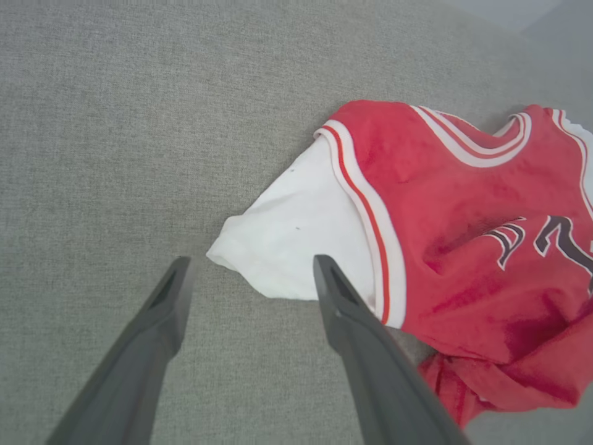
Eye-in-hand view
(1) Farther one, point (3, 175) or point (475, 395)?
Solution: point (475, 395)
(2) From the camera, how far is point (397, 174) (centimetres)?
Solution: ~21.5 centimeters
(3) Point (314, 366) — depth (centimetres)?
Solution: ~19.8 centimeters
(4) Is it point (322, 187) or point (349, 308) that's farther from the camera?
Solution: point (322, 187)
